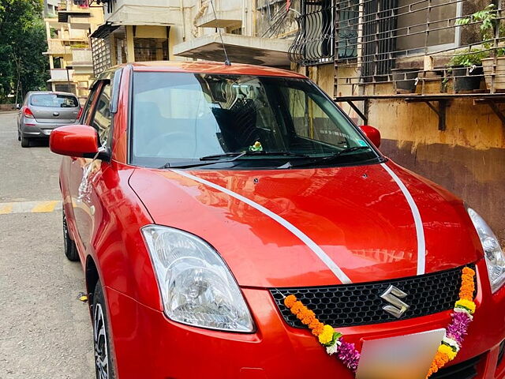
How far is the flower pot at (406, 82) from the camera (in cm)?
563.7
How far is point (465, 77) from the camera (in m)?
4.680
